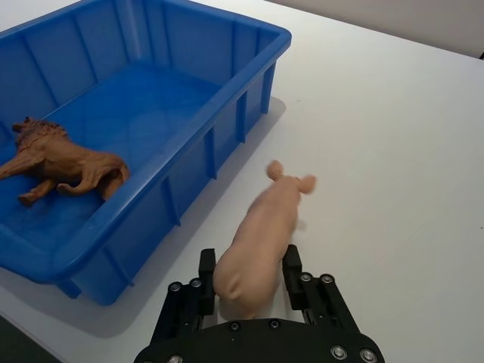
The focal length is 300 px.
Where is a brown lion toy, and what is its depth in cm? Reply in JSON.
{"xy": [65, 162], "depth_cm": 19.4}
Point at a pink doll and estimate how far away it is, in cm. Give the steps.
Position in the image: (261, 227)
Edges: (235, 233), (285, 252)
Apparent span = sqrt((285 - 235)^2 + (252 - 233)^2) = 53 px
Real span ≈ 2.9 cm
Distance from the camera = focal length * real span / apparent span = 300 * 2.9 / 53 = 16.4 cm
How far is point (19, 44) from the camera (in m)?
0.215
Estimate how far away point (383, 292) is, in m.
0.181
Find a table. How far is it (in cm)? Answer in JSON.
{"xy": [393, 151], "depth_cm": 26.3}
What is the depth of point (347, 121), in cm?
28.7
